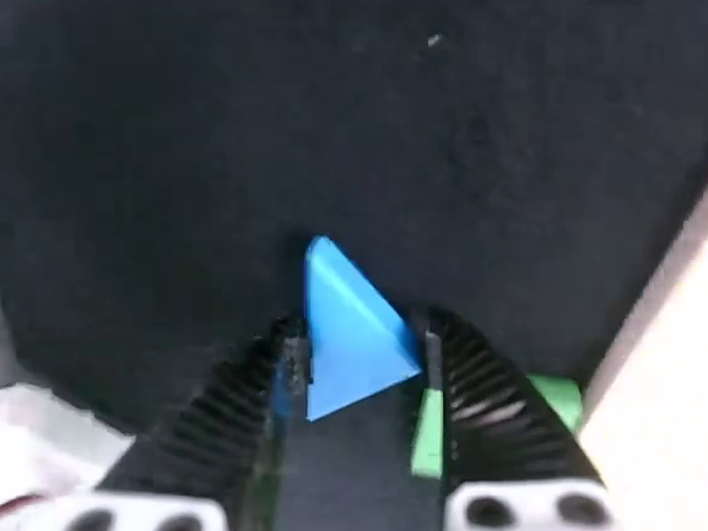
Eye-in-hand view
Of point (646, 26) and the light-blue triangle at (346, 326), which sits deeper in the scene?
The light-blue triangle at (346, 326).

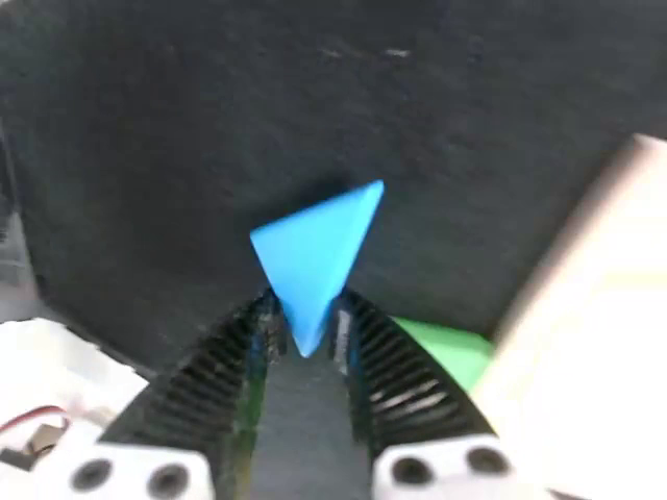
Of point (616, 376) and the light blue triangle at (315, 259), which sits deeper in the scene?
Point (616, 376).

